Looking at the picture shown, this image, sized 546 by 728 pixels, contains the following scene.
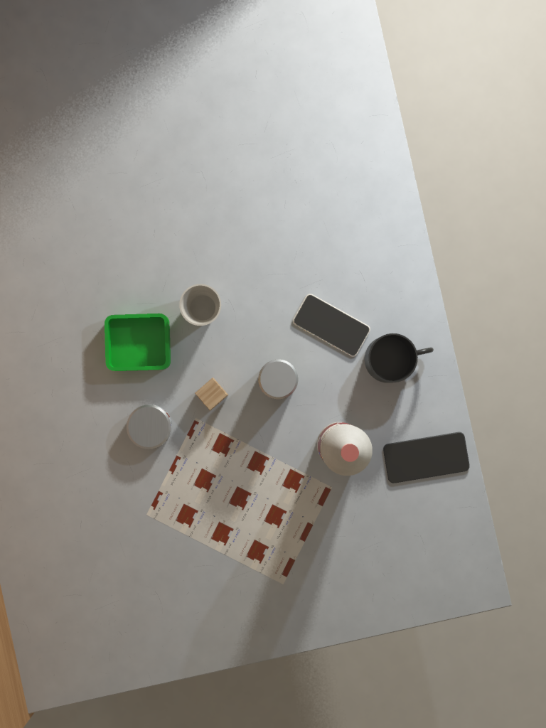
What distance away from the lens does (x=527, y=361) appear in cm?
293.5

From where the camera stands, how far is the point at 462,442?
7.496ft

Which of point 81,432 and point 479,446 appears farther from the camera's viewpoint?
point 479,446

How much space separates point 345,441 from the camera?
2012 mm

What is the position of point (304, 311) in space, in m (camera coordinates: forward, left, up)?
(2.291, -0.061, 0.101)

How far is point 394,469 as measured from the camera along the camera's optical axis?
228.4 centimetres

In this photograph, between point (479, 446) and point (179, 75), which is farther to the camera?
point (479, 446)

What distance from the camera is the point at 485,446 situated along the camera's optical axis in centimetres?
293.0

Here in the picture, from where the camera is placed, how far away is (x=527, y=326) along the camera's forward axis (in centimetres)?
293.7

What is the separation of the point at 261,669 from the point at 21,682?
2.607ft

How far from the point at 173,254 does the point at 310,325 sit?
0.981ft

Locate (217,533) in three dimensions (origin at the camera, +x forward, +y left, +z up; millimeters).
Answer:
(2288, 107, -328)

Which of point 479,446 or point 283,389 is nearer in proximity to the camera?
point 283,389

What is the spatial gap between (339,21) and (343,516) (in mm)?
965

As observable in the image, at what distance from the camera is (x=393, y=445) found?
7.496ft

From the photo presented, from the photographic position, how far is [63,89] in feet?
7.574

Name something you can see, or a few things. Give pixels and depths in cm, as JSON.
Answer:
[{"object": "cup", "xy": [200, 304], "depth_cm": 229.5}, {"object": "mug", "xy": [392, 357], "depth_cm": 229.3}]

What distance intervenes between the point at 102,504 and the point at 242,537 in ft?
0.909
